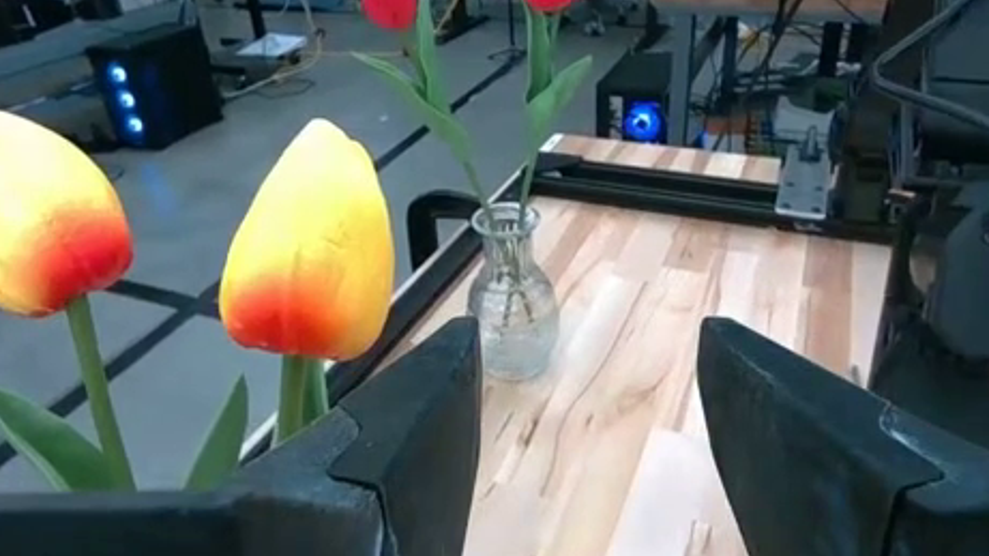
Question: If the leaf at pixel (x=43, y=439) is the target, which direction of camera turn would correct the aim, right or left?
Answer: left

Question: If y coordinates were measured upward from the bottom edge of the photo, which of the flower at pixel (x=43, y=235) or the leaf would have the larger y?
Answer: the flower

